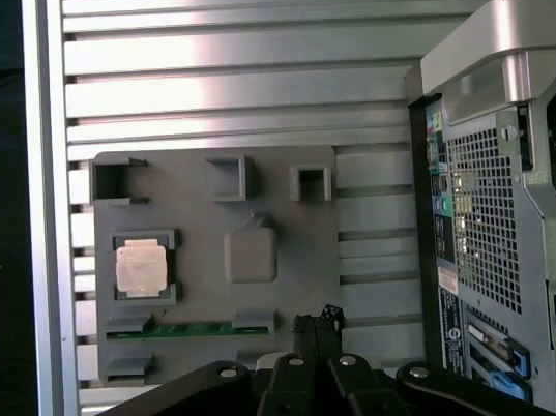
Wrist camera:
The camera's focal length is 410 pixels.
Question: How wide must the gripper open to fit around the tall grey post?
Answer: Something like 2.9 centimetres.

Question: The cpu near (142, 266) is how far from the green memory stick near (188, 330)?
Answer: I get 6.8 centimetres.

Question: The green memory stick is how far from the camera?
Answer: The camera is 34.9 centimetres from the green memory stick.

Question: Which is farther out, the tall grey post or the cpu?
Answer: The cpu is further away.

